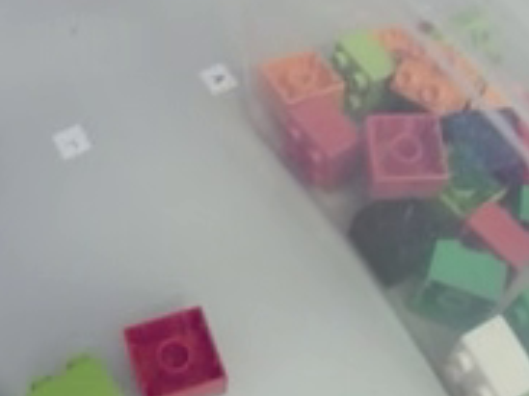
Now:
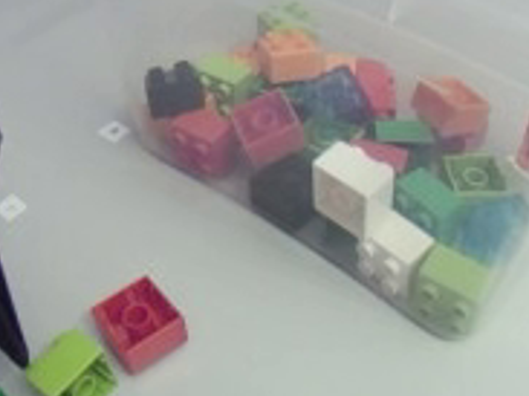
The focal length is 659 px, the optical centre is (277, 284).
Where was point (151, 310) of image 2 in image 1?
[193, 354]
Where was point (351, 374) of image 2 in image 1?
out of view
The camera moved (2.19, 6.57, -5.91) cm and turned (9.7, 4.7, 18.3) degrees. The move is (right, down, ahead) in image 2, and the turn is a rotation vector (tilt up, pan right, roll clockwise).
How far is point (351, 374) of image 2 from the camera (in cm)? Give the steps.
In image 1: out of view, so can't triangulate
Estimated depth ≈ 29.6 cm
